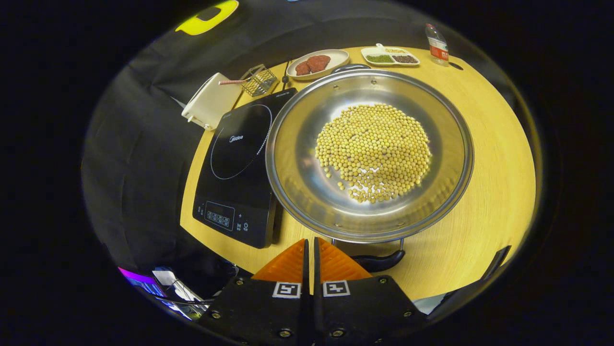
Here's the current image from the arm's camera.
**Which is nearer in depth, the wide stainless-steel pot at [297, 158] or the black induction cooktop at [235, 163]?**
the wide stainless-steel pot

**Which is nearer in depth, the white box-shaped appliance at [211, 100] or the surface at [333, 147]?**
the surface at [333, 147]

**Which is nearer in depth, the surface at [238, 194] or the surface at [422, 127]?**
the surface at [422, 127]

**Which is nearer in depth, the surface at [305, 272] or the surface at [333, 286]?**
the surface at [333, 286]

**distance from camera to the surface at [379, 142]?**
about 20.1 cm

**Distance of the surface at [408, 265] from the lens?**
about 14.8 cm

